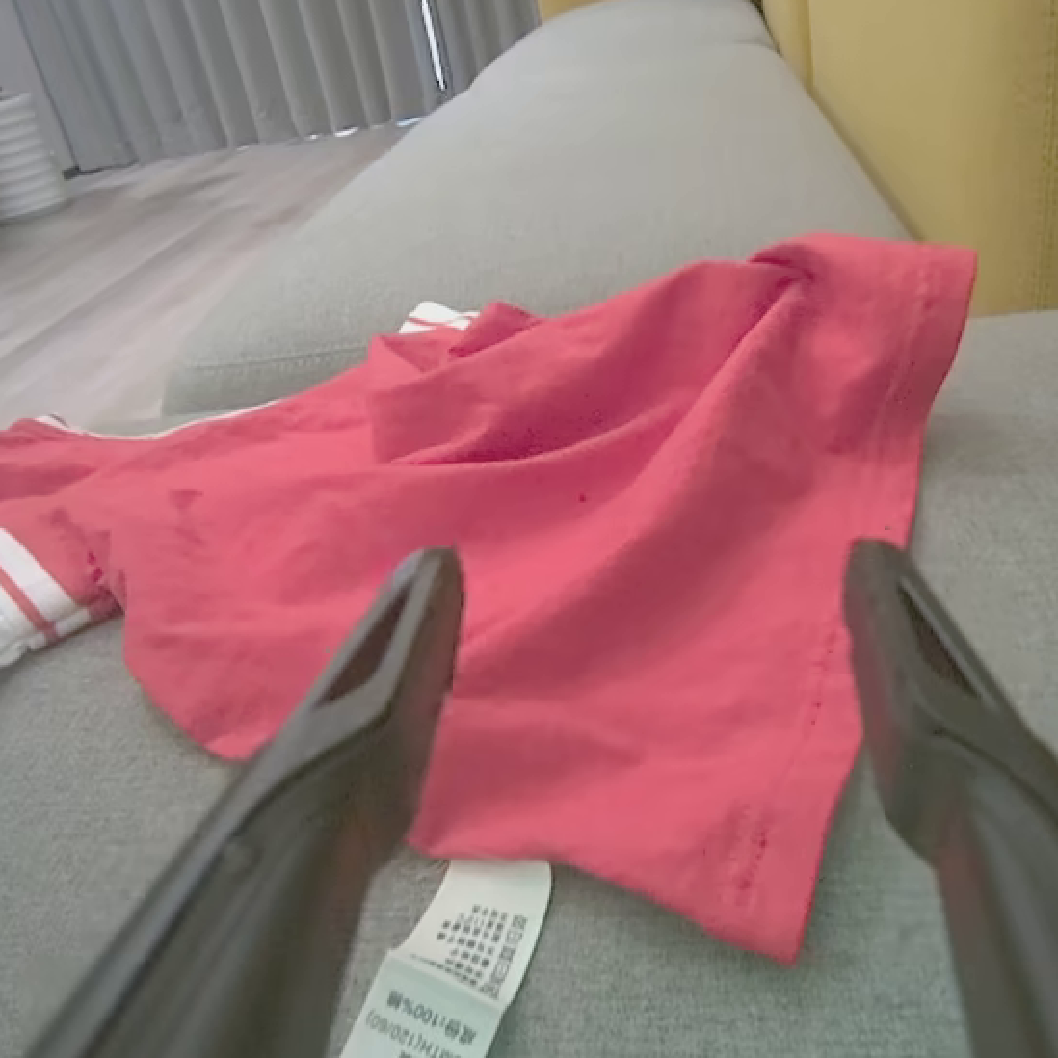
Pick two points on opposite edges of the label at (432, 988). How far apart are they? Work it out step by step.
Actual size ≈ 2.5 cm
Edge pixels: (382, 964), (500, 1020)
Size in pixels = sqrt((500 - 382)^2 + (1020 - 964)^2) = 131 px
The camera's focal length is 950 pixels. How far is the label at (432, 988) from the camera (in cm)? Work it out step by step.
Depth = focal length * actual size / size in pixels = 950 * 2.5 / 131 = 18.1 cm
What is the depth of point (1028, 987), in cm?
6.4
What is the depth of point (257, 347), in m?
0.649
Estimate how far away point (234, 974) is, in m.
0.062
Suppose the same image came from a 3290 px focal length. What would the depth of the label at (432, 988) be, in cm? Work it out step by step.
Depth = focal length * actual size / size in pixels = 3290 * 2.5 / 131 = 62.8 cm
